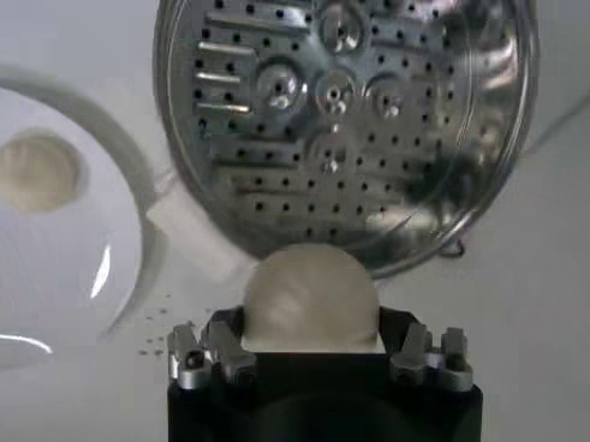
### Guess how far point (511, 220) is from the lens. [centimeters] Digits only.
60.4

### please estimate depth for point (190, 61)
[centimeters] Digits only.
30.7

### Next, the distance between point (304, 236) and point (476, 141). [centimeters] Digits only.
17.6

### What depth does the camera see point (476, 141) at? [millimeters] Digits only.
352

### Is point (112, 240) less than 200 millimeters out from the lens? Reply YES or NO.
NO.

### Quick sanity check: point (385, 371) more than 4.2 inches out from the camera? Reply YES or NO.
YES.

